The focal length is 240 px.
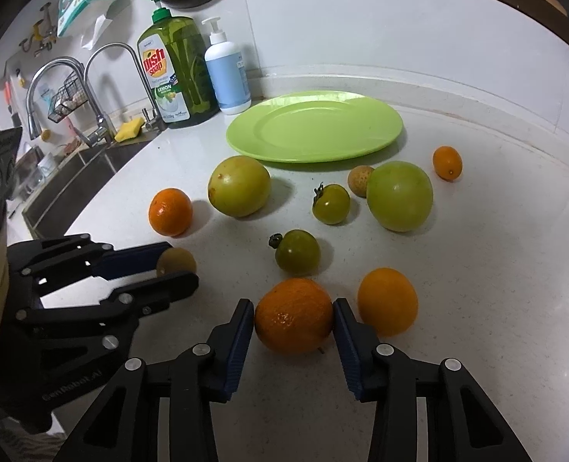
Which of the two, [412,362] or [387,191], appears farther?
[387,191]

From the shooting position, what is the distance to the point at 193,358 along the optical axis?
2.72 inches

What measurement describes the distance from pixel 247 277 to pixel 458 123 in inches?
14.92

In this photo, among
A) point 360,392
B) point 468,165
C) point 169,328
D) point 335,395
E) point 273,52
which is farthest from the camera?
point 273,52

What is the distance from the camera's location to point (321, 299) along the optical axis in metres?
0.10

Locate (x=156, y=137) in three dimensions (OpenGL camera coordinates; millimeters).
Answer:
(-252, 186, -396)

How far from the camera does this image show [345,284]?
5.66 inches

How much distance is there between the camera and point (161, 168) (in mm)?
293

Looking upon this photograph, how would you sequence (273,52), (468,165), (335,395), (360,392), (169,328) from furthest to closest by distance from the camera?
1. (273,52)
2. (468,165)
3. (169,328)
4. (335,395)
5. (360,392)

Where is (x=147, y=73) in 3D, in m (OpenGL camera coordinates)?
(-0.245, 0.283, -0.304)

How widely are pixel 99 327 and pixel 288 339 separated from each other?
8.5cm

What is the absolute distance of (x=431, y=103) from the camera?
0.29 meters

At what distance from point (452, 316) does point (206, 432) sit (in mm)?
144

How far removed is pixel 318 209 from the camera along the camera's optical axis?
16.6 cm

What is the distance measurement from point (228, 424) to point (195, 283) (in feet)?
0.28

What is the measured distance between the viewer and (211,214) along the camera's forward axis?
0.21m

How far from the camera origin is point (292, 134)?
0.27 m

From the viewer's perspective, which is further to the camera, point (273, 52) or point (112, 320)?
point (273, 52)

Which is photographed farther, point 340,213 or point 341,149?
point 341,149

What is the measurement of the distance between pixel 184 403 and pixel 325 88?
0.43 metres

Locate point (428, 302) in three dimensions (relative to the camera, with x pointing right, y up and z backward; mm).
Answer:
(89, -44, -124)

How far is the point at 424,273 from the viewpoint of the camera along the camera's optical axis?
0.14 meters

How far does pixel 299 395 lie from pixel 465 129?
0.39 meters
